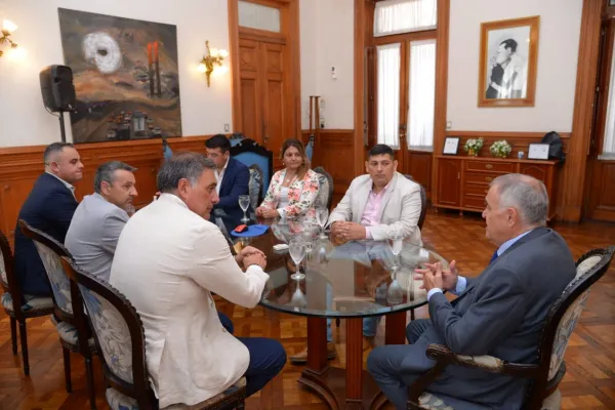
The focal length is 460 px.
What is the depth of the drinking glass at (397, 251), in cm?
210.2
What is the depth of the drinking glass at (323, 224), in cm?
262.9
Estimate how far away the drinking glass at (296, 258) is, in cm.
195.4
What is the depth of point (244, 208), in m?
2.871
